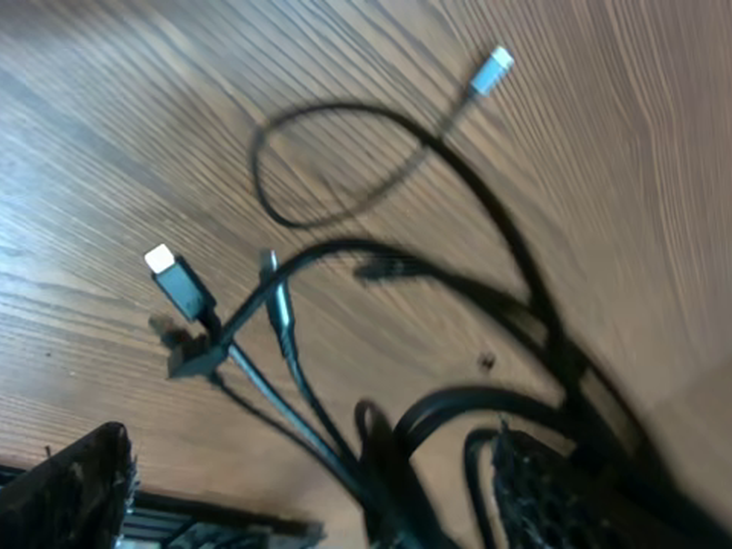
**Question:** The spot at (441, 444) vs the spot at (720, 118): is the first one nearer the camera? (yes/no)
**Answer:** No.

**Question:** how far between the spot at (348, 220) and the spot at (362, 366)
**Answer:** 187 millimeters.

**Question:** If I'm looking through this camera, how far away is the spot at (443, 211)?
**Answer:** 412 millimeters.

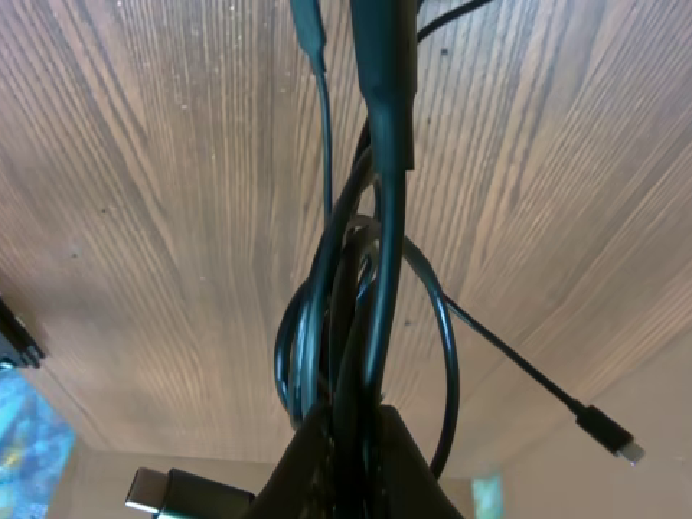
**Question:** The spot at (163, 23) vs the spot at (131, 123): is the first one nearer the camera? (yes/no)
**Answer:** Yes.

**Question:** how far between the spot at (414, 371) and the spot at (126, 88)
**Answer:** 453 millimeters.

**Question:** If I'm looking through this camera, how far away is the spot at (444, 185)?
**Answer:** 359 millimeters.

